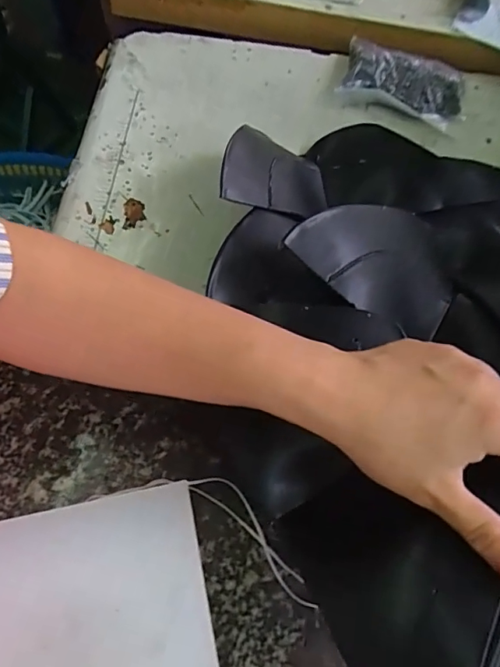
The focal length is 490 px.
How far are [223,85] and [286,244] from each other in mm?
312

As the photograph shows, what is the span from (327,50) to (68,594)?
22.89 inches

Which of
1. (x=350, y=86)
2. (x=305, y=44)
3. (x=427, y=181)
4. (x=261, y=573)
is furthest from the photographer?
(x=305, y=44)

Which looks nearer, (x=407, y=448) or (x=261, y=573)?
(x=407, y=448)

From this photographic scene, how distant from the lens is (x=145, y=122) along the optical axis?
486 millimetres

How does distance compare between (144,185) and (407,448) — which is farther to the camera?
(144,185)

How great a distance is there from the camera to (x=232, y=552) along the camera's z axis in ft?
0.932

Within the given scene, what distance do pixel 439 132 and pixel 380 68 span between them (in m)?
0.089

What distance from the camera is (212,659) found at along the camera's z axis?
0.779 ft

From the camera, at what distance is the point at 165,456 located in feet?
1.008

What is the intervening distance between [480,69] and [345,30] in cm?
15.4

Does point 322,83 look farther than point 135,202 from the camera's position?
Yes

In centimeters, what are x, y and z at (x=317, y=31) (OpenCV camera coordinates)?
(7.5, -33.8, 55.2)

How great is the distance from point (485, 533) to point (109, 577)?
0.181m

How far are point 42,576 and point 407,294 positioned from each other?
27.3 centimetres

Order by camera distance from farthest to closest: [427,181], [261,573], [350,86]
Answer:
[350,86] > [427,181] > [261,573]

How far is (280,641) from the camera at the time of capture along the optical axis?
0.871ft

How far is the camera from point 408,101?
49.3cm

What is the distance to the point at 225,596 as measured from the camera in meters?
0.273

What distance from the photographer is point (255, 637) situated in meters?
0.265

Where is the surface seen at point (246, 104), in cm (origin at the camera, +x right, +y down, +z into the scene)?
(-0.4, -23.9, 51.3)

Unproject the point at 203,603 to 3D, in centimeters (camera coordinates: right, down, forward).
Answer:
(-2.3, 13.5, 24.6)

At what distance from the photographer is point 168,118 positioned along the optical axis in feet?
1.605
